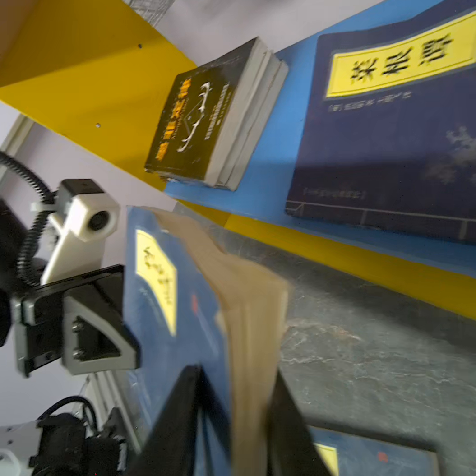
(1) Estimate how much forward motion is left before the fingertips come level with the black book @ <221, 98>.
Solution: 28.0 cm ahead.
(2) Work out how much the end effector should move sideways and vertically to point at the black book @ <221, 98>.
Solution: Move 0.3 cm left and 4.1 cm up.
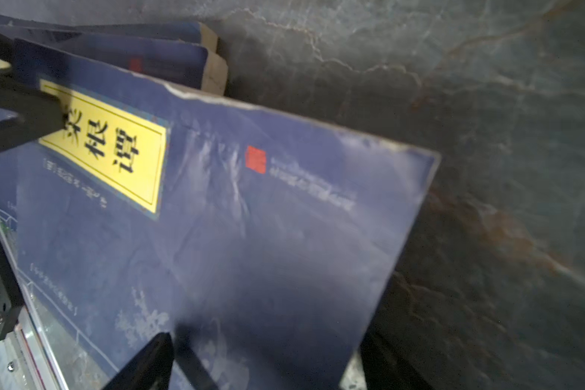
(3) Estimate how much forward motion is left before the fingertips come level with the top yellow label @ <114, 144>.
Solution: 4.2 cm ahead.
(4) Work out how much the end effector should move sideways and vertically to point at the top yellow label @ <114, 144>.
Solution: Move 6.1 cm left and 6.1 cm up.
